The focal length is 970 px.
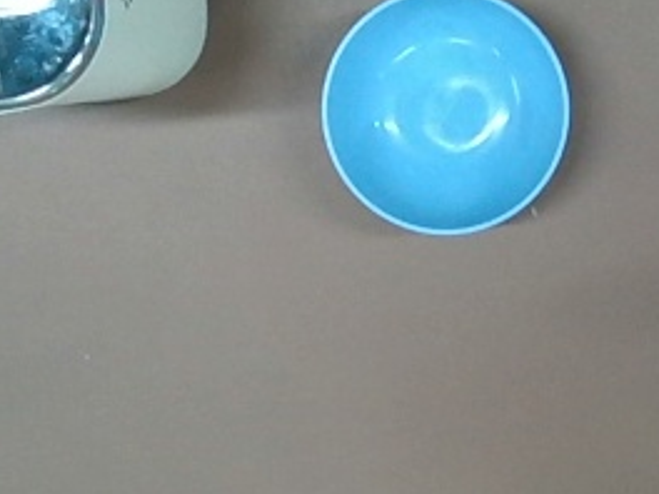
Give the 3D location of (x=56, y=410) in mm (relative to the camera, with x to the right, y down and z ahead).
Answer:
(-171, 104, 651)

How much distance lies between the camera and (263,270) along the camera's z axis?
61.2 centimetres

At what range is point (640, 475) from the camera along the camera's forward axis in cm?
59.4

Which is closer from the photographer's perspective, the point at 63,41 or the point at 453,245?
the point at 63,41

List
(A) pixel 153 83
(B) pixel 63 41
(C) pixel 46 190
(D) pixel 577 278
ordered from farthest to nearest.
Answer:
1. (C) pixel 46 190
2. (D) pixel 577 278
3. (A) pixel 153 83
4. (B) pixel 63 41

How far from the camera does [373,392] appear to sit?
61.4 centimetres

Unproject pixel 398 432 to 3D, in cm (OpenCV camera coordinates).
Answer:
(4.5, 11.8, 61.6)

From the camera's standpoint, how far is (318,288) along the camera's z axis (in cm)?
60.8

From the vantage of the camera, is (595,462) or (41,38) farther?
(595,462)

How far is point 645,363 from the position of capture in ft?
1.904

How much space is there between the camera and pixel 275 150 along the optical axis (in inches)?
23.49

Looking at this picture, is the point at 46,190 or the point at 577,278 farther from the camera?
the point at 46,190

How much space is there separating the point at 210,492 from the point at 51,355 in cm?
13.3

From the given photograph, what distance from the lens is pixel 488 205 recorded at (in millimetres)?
544

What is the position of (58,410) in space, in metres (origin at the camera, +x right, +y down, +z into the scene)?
(-0.170, 0.104, 0.650)

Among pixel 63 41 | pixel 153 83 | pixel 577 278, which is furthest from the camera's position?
pixel 577 278

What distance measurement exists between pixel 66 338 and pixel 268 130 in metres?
0.186

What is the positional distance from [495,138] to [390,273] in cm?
10.6

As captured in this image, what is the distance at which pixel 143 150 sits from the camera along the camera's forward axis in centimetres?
61.0

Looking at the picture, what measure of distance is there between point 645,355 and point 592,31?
0.659ft

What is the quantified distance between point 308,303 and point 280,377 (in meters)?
0.052

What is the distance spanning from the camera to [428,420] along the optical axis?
2.005ft

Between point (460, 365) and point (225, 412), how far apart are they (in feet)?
0.500
